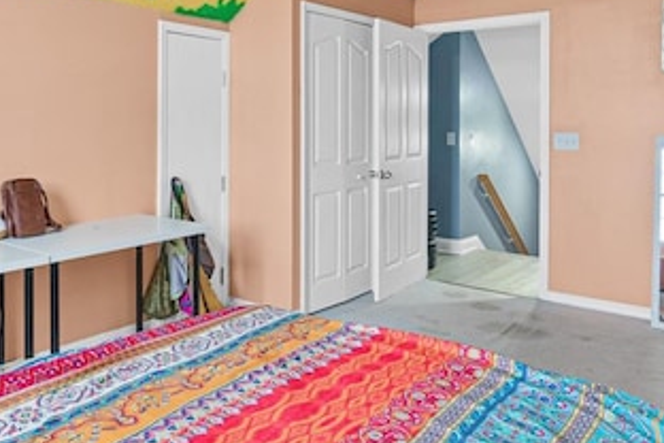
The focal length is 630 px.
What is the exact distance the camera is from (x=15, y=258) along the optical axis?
258 cm

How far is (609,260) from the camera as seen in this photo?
4736 millimetres

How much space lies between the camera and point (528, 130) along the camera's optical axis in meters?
6.89

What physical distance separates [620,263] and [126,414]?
4015 millimetres

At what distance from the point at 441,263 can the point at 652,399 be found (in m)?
2.98

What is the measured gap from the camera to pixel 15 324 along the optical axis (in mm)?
3204

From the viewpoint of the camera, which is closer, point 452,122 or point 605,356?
point 605,356

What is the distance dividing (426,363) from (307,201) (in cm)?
238

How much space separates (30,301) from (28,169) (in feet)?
2.67

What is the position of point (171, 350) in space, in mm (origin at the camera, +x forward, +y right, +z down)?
(1905, -498, 388)

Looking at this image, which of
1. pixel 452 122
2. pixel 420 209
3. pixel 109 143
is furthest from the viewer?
pixel 452 122

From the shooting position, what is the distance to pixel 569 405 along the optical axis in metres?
1.75

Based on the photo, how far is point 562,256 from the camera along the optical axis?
16.1 feet

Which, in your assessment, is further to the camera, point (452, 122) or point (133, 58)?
point (452, 122)

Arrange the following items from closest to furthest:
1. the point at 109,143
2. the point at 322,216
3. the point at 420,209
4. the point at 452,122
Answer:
the point at 109,143, the point at 322,216, the point at 420,209, the point at 452,122

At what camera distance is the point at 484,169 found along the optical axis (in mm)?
7074

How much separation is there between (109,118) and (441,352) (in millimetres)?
2483

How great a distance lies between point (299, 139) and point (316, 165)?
9.7 inches

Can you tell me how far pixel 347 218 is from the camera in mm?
4626

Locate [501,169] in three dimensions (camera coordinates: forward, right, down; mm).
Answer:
(7057, 1766, -596)

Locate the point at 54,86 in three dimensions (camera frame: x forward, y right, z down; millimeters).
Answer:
(3239, -1551, -751)

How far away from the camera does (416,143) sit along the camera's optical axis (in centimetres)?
518

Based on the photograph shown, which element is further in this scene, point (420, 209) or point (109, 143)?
point (420, 209)
